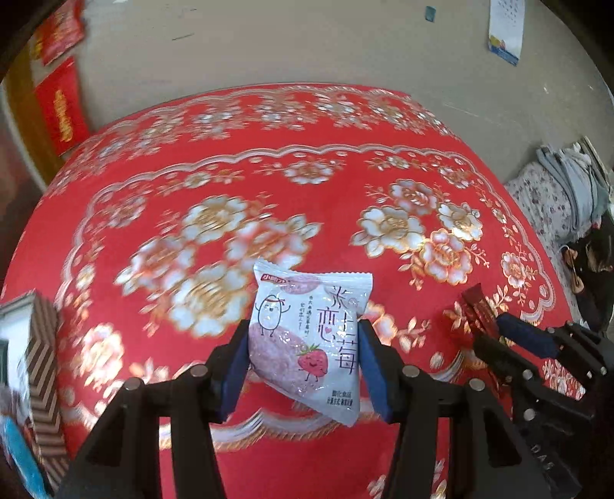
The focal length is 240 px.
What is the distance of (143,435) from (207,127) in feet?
1.19

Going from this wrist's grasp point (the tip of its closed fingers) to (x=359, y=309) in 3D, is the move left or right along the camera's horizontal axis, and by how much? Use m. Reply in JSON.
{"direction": "right", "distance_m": 0.028}

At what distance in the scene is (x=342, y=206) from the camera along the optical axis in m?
0.21

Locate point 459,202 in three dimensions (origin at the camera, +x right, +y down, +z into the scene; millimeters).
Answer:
(185, -73, 227)

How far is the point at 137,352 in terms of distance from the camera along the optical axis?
127 mm

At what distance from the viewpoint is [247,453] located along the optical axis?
10.3cm

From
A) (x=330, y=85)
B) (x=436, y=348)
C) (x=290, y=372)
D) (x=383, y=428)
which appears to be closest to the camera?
(x=290, y=372)

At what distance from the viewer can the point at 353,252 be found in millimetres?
181

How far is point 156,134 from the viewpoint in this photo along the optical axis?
0.925 feet

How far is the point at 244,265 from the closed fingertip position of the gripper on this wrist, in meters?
0.07

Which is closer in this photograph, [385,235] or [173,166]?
[385,235]

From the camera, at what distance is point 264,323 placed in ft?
0.35

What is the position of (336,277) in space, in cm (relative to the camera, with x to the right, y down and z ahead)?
(1.7, 0.7, 12.2)

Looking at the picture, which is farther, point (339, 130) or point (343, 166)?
point (339, 130)

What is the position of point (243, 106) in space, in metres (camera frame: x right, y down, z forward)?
(-0.103, -0.271, 0.329)

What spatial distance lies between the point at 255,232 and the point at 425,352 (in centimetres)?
15.9

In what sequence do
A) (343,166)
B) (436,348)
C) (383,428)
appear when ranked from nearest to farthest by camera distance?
1. (383,428)
2. (436,348)
3. (343,166)

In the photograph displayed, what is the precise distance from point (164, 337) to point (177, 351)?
0.048 ft

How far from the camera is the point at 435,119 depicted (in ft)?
1.21

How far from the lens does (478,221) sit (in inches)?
8.34

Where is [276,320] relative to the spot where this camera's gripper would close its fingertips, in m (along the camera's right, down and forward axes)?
(-0.012, -0.009, -0.024)

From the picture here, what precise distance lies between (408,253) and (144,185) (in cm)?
28.5

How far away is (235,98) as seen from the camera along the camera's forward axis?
0.35 metres

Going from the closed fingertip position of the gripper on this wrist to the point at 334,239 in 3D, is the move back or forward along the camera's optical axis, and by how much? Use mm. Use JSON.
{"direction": "forward", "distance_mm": 56}

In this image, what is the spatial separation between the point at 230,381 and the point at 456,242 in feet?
0.73

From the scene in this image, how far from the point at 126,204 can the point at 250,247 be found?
0.537 feet
